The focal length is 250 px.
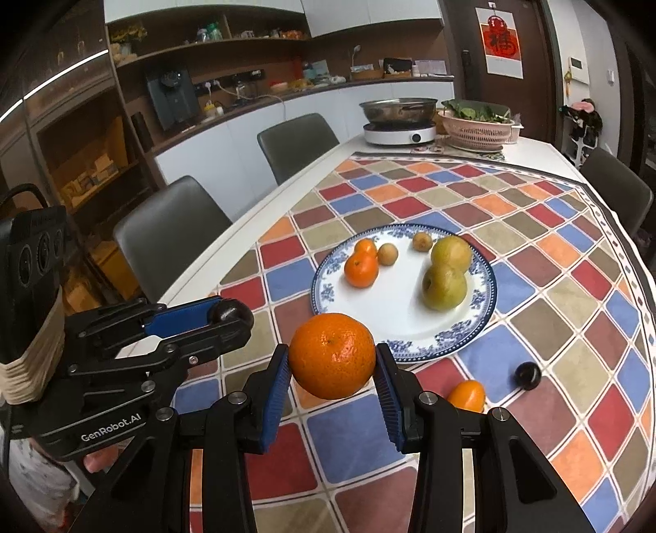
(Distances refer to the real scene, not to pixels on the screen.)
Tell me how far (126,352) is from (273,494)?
1.088ft

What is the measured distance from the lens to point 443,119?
575 millimetres

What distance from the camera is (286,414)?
0.208 m

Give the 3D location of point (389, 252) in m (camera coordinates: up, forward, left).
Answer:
(0.037, 0.304, -0.071)

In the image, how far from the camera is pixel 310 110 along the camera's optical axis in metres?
1.344

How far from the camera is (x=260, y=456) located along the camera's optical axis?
18.0 centimetres

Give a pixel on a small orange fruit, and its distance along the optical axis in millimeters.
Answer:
[466, 395], 160 millimeters

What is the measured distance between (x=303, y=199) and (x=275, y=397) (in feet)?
1.619

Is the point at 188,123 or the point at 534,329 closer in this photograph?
the point at 534,329

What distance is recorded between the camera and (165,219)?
2.235 ft

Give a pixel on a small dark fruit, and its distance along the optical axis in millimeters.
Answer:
(527, 374), 157 millimeters

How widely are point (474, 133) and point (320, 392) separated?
0.730 m

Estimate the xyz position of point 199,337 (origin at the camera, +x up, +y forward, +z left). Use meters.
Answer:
(-0.028, 0.114, 0.067)

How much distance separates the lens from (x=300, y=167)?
2.808ft

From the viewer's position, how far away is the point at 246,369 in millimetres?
252

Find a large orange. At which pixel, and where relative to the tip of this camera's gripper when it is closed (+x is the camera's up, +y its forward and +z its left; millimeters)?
[332, 356], offset (6, -28, 1)

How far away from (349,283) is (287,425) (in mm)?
177

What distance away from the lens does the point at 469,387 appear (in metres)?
0.163

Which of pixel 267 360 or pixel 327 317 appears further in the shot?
pixel 267 360

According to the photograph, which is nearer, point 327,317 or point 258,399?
point 258,399
